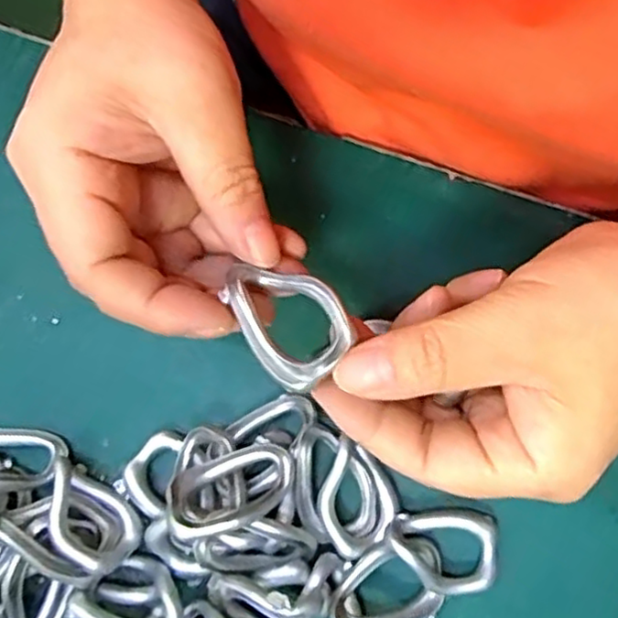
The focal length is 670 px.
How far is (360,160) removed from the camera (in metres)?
0.29

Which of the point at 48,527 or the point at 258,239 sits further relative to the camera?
the point at 48,527

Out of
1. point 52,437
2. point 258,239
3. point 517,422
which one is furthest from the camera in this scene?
point 52,437

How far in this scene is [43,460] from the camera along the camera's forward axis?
11.23 inches

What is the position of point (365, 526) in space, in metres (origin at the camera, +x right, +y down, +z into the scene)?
(0.023, 0.085, 0.267)

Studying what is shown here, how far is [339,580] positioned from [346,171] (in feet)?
0.55

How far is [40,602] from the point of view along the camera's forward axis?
27.8 centimetres

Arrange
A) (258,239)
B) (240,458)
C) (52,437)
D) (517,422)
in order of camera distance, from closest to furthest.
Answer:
(517,422) < (258,239) < (240,458) < (52,437)

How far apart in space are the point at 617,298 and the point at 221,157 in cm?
12.1

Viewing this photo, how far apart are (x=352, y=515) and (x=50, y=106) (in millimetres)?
181

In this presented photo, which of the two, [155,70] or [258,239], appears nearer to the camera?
[155,70]

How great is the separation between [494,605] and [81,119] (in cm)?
22.7

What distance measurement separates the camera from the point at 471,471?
0.19 metres

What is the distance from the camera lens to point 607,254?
178 millimetres

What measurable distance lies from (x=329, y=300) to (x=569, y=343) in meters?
0.07

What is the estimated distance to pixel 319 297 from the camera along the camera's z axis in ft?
0.69

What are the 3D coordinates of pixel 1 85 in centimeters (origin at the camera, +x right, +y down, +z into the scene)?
(-13.8, -10.2, 31.7)

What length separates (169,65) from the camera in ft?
0.65

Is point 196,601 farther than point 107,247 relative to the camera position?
Yes

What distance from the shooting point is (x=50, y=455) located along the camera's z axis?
0.936 feet

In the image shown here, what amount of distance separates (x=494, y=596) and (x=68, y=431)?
182 mm

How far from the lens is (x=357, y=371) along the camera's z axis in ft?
0.64

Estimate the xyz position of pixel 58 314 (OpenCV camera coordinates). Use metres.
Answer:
(-0.104, 0.002, 0.298)
